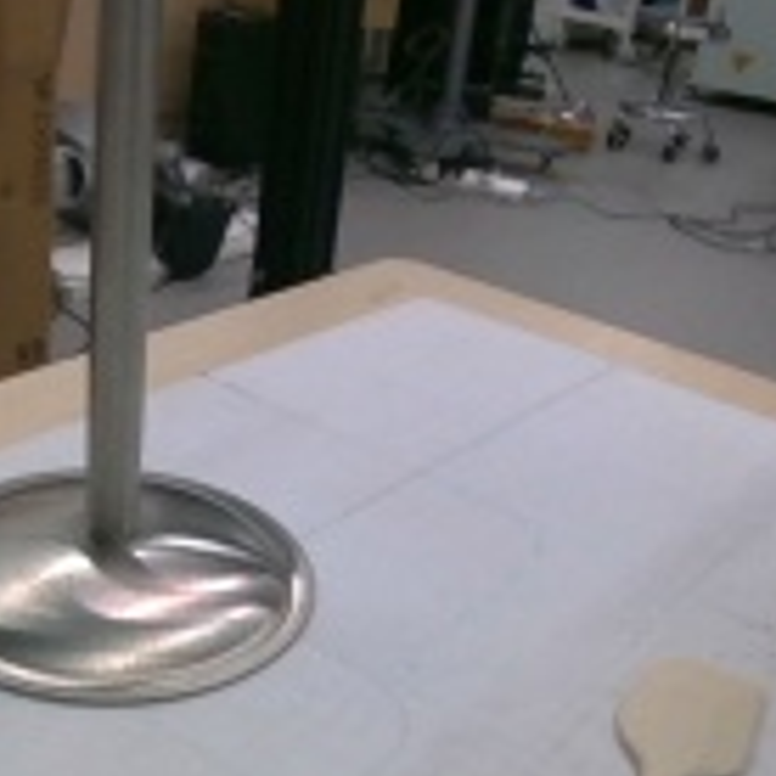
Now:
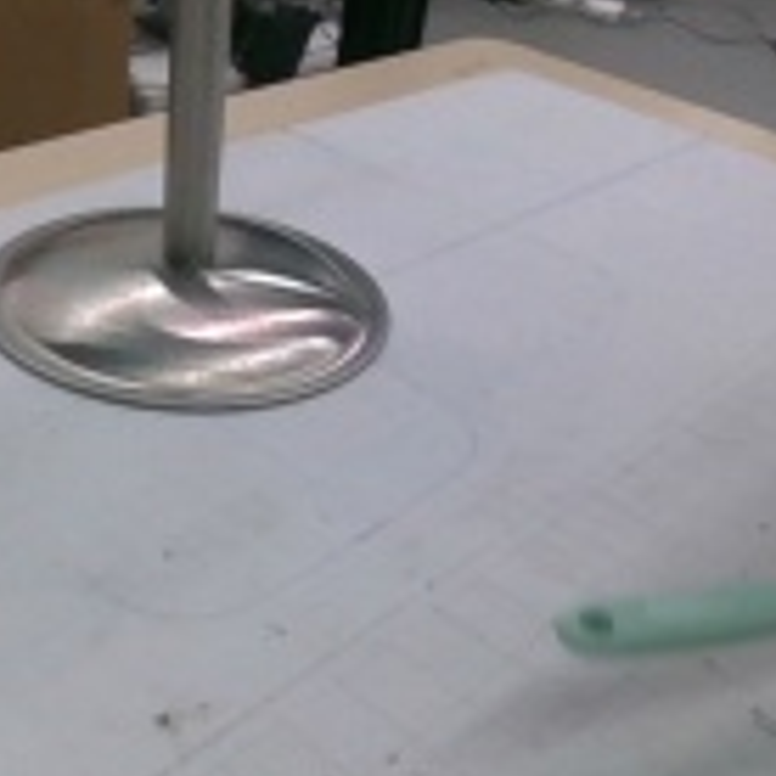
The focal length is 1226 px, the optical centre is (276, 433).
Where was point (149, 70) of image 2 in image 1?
[70, 262]
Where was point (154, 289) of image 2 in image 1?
[77, 563]
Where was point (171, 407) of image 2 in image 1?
[97, 702]
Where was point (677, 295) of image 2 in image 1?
[595, 539]
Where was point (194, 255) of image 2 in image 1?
[116, 532]
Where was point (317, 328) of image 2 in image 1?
[243, 597]
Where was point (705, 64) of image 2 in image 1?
[607, 239]
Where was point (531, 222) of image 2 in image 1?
[449, 464]
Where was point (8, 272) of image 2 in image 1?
out of view
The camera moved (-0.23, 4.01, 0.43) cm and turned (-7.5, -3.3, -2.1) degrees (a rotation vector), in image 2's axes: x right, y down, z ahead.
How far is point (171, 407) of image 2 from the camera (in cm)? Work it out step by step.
Same point in image 1: (97, 702)
Lens distortion: small
With the camera's turn undone = (97, 702) rotated by (7.5, 3.3, 2.1) degrees = (165, 531)
Parallax in y = 531 - 407 = 124 px
Pixels from centre = 531 - 433 = 98 px
Depth = (focal length * move down - pixels from centre * move ahead) / parallax = (1226 * 4.01 - 98 * 0.43) / 124 = (4916.26 - 42.14) / 124 = 4874.12 / 124 = 39.3 cm
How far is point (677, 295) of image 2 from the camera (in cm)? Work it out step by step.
Same point in image 1: (595, 539)
Lens distortion: small
With the camera's turn undone = (595, 539) rotated by (7.5, 3.3, 2.1) degrees = (669, 392)
Parallax in y = 392 - 295 = 97 px
Pixels from centre = 392 - 433 = -41 px
Depth = (focal length * move down - pixels from centre * move ahead) / parallax = (1226 * 4.01 - (-41) * 0.43) / 97 = (4916.26 - (-17.63)) / 97 = 4933.89 / 97 = 50.9 cm
